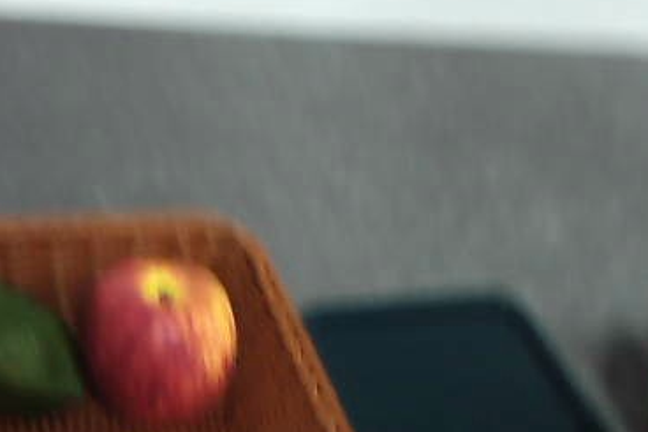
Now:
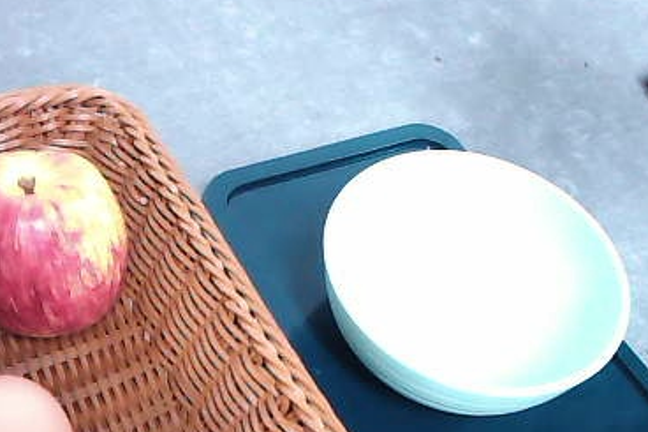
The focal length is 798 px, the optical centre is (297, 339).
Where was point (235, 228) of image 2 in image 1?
[329, 355]
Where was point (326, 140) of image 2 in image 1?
[411, 292]
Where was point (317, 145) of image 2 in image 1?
[402, 295]
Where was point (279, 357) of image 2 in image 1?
out of view
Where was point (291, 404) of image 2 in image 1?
out of view
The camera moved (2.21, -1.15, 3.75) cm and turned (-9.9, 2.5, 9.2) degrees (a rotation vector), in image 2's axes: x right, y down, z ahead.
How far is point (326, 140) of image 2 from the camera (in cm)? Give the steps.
Same point in image 1: (411, 292)
Lens distortion: small
Corrected for the turn = (411, 292) rotated by (9.9, -2.5, -9.2) degrees = (358, 137)
Shift in x = 358 - 326 = 32 px
Pixels from centre = 358 - 297 = 61 px
Depth = (focal length · move right - pixels from centre · move ahead) / shift = (798 · 2.21 - 61 · 3.75) / 32 = (1763.58 - 228.75) / 32 = 1534.83 / 32 = 48.0 cm
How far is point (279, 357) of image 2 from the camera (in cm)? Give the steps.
Same point in image 1: out of view, so can't triangulate
Depth by eye ≈ 31.0 cm
